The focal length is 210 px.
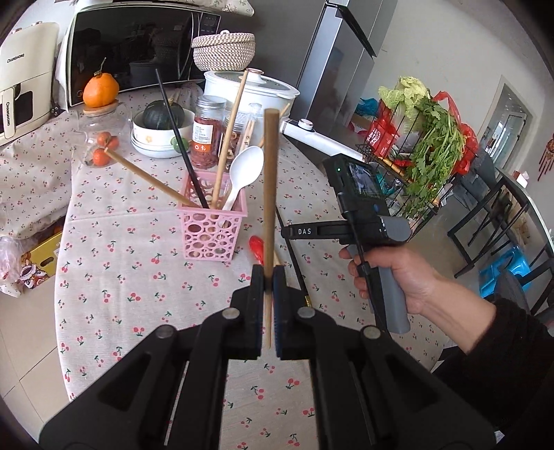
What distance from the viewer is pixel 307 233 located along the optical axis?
0.239m

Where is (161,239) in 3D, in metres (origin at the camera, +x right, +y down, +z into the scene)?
(-0.155, 0.031, 0.285)

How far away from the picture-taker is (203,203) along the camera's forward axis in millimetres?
273

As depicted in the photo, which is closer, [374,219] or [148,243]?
[374,219]

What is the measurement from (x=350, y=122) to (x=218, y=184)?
2.569 m

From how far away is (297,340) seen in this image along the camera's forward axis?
0.067m

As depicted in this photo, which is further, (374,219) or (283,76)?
(283,76)

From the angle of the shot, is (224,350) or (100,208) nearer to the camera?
(224,350)

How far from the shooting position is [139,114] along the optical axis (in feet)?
1.251

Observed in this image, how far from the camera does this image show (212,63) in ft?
1.352

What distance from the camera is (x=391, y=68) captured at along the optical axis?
1.854 metres

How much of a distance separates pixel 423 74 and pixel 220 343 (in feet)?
10.107

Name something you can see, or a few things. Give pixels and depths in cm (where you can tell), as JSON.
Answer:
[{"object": "brown wooden chopstick", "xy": [269, 173]}, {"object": "dark squash", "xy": [155, 116], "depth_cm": 36.6}, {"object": "microwave", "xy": [132, 52]}, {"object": "white spoon", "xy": [244, 170], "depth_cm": 24.3}, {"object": "pink perforated basket", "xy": [211, 228], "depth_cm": 24.2}]

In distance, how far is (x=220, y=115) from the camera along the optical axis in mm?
362

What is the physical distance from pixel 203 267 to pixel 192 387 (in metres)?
0.245

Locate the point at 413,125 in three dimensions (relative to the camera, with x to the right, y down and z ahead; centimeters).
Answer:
(35.5, -22.4, 39.5)

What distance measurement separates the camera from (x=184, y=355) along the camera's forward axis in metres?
0.061

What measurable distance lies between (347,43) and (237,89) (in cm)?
53.4
